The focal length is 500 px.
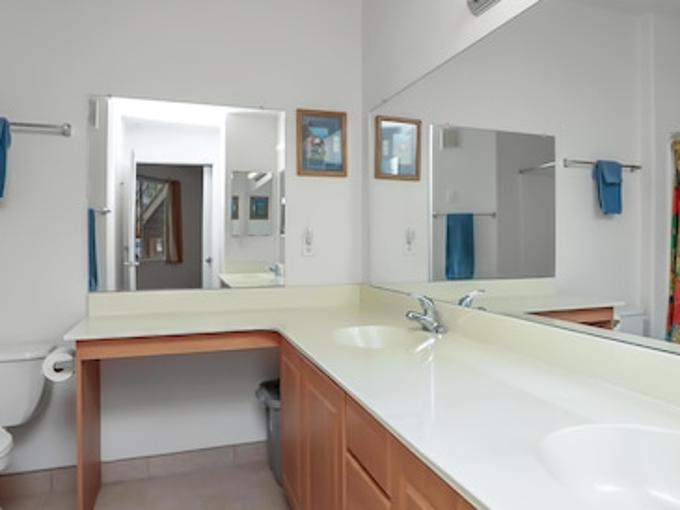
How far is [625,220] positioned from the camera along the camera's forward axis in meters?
1.25

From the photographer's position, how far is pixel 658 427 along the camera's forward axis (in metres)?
0.88

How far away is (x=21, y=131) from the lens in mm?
2337

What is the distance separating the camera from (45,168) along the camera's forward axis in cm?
237

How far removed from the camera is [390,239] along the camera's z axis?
8.10 ft

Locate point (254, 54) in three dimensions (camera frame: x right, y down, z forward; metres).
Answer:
(-0.42, -1.01, 2.60)

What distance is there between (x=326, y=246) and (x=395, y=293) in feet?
1.80

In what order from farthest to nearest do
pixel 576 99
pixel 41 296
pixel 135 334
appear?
pixel 41 296, pixel 135 334, pixel 576 99

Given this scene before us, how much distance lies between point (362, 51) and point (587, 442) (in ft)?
7.79

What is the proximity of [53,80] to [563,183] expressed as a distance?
7.24 feet

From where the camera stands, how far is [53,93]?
237cm

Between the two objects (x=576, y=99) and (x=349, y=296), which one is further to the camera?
(x=349, y=296)

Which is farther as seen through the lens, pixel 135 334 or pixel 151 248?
pixel 151 248

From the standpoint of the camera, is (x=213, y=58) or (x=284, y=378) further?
(x=213, y=58)

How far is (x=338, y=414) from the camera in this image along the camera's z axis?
1.37m

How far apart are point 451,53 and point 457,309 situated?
976 millimetres

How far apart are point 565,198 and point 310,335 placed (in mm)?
1015

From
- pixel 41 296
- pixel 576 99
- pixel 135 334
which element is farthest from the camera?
pixel 41 296

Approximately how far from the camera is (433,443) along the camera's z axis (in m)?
0.88

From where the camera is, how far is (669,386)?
101 cm

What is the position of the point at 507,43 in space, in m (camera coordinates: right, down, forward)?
(0.55, -0.69, 1.59)

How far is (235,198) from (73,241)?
74 centimetres

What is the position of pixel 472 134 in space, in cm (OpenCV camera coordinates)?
(52, -47, 192)
